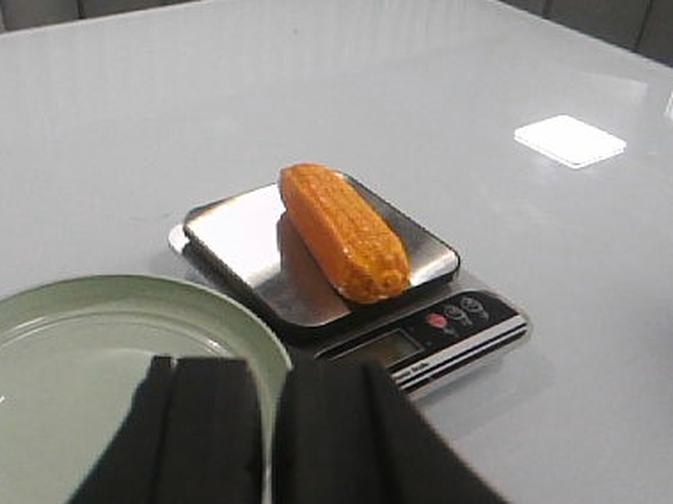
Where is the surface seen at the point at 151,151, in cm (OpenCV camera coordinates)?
(-15.2, -8.2, 70.4)

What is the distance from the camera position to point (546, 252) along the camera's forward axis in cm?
63.3

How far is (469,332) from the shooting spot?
0.514 meters

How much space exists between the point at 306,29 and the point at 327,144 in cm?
27.4

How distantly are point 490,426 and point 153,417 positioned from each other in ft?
1.346

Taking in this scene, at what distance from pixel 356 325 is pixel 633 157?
0.383m

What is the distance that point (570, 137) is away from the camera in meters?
0.789

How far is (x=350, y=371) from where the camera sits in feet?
0.360

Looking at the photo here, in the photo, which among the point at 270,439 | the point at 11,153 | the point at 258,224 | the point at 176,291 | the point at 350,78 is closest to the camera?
the point at 270,439

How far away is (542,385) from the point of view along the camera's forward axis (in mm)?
518

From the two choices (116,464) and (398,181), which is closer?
(116,464)

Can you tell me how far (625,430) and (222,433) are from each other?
17.42 inches

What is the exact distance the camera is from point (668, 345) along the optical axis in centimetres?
56.1

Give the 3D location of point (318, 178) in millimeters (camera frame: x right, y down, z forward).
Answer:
(-11, -46, 542)

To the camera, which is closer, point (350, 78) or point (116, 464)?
point (116, 464)

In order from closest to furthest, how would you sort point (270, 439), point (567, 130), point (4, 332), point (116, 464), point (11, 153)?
point (116, 464), point (270, 439), point (4, 332), point (11, 153), point (567, 130)

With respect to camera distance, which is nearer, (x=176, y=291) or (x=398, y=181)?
(x=176, y=291)

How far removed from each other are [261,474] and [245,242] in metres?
0.453

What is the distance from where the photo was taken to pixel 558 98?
33.88 inches

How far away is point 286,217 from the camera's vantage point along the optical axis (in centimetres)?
56.8

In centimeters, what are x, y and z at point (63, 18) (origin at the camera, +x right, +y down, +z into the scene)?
(-38.8, -33.2, 120.4)

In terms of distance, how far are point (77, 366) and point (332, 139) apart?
1.136ft

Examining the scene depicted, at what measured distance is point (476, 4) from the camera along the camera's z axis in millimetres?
1078
